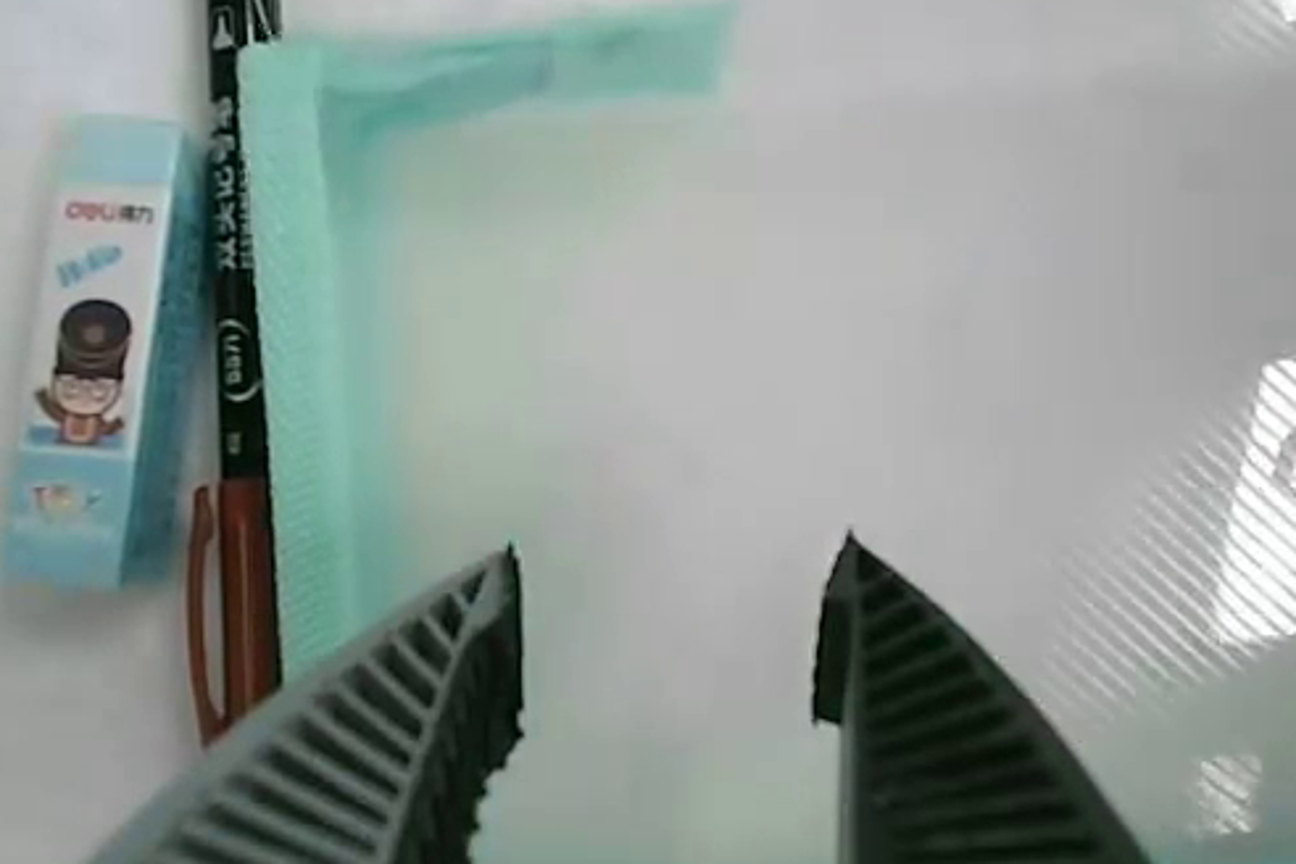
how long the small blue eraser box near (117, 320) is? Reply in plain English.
Measured along its longest side, the small blue eraser box near (117, 320) is about 63 millimetres.
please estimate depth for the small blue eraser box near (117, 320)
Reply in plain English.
In this image, the depth of the small blue eraser box near (117, 320) is roughly 157 millimetres.
